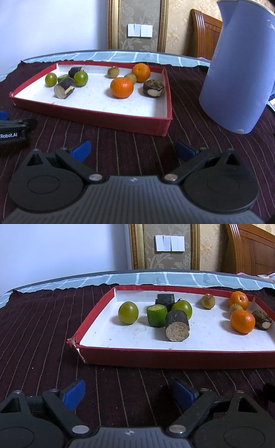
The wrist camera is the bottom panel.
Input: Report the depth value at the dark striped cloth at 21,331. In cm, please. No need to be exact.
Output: roughly 27 cm
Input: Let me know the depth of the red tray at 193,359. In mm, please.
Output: roughly 165 mm
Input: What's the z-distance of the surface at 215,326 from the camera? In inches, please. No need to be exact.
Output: roughly 10 in
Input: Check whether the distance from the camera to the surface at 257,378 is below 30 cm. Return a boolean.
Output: true
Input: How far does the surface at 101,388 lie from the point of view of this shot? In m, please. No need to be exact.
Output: roughly 0.17 m
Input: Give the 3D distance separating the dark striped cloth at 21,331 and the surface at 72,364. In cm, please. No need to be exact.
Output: roughly 18 cm
